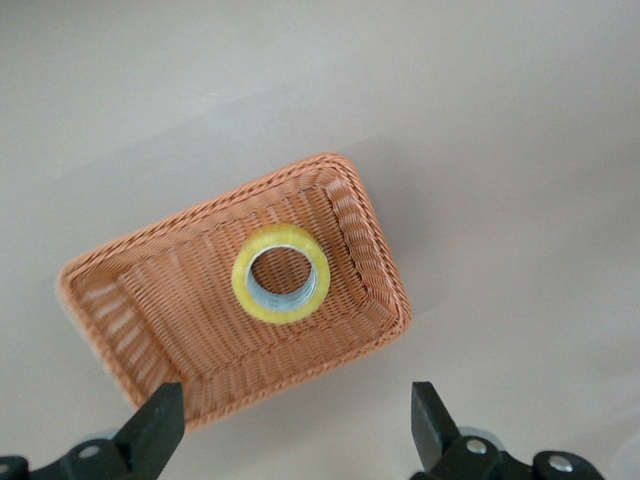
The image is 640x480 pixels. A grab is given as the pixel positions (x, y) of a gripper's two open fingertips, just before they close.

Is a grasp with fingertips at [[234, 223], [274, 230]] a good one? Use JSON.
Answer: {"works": false, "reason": "finger_hits_object"}

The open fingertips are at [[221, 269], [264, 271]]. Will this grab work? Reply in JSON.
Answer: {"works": true}

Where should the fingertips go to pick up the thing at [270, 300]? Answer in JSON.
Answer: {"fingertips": [[225, 275], [260, 272]]}

